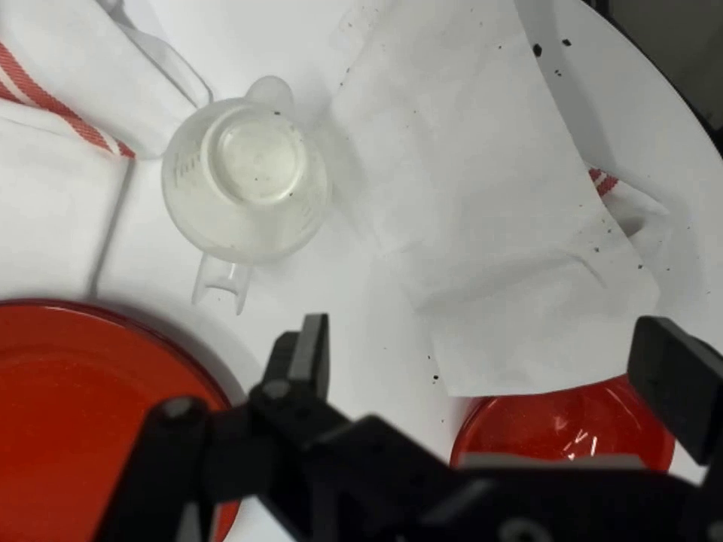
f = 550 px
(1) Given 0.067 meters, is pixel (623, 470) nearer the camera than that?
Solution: no
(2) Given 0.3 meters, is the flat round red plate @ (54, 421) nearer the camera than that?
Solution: no
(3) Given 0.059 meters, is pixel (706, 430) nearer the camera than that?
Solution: no
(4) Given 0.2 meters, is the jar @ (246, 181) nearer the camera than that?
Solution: no
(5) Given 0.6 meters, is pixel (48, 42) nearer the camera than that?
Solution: yes
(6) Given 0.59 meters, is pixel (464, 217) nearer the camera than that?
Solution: yes
